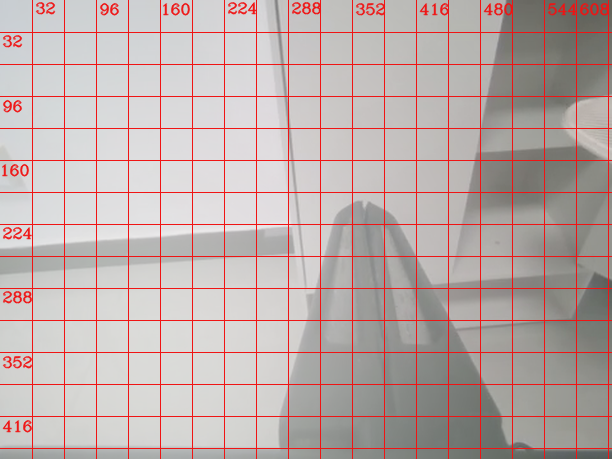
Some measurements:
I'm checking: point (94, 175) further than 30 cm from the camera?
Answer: Yes.
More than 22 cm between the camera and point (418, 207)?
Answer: Yes.
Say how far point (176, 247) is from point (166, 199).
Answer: It comes to 10.2 cm.
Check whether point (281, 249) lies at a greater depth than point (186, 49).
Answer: Yes.
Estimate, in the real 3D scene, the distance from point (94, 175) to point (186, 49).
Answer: Around 28.1 cm, point to point.
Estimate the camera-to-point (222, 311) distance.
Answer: Roughly 74.7 cm.
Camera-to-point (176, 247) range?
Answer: The camera is 82.0 cm from point (176, 247).
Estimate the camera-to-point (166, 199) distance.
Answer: 77.3 cm or so.
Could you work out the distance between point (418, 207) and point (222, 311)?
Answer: Roughly 40.9 cm in a straight line.
